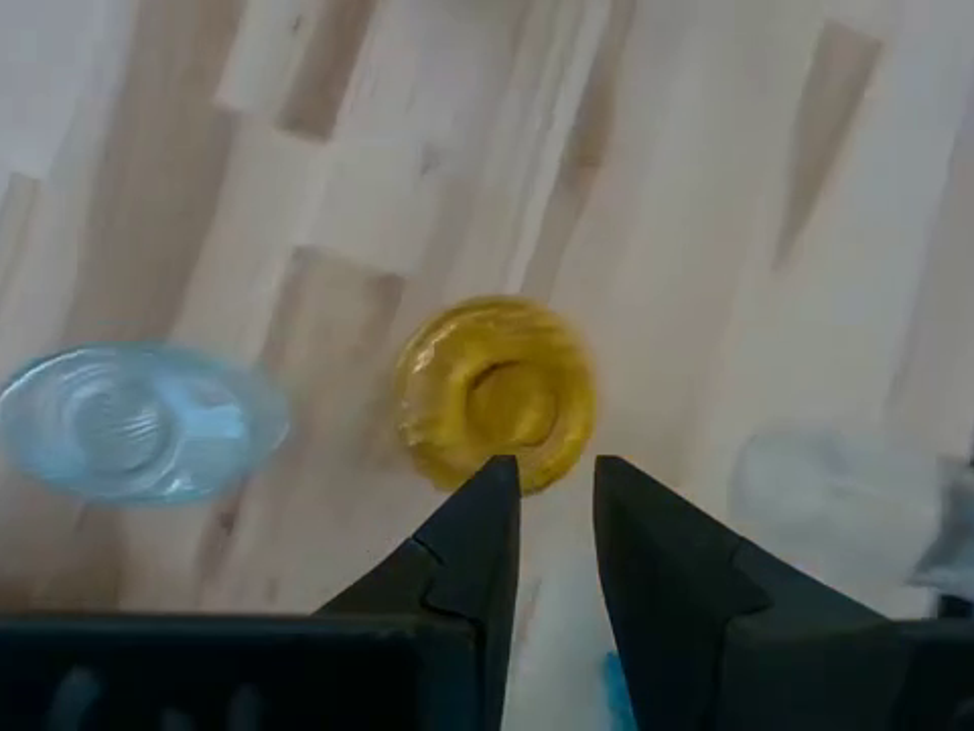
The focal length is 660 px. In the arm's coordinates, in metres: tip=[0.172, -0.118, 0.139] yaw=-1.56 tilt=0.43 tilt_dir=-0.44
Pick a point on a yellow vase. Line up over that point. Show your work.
Yellow vase: pixel (492, 368)
Spot straight below the gripper: (457, 433)
Gap right in the picture ≈ -0.001 m
Gap up in the picture ≈ 0.022 m
Picture right, in the arm's axes = (cos(yaw), sin(yaw)) = (cos(-1.56), sin(-1.56)) = (0.011, -1.000)
Picture up, in the arm's axes = (-sin(yaw), cos(yaw)) = (1.000, 0.011)
Move = gap right × picture right + gap up × picture up = -0.001 × (0.011, -1.000) + 0.022 × (1.000, 0.011) = (0.022, 0.001) m
New position = tip + move = (0.172, -0.118) + (0.022, 0.001) = (0.194, -0.117) m
Length of the move = √(0.022² + 0.001²) = 0.022 m
Lined up before moving (within 0.02 m)? 0.022 ≥ 0.02, so no
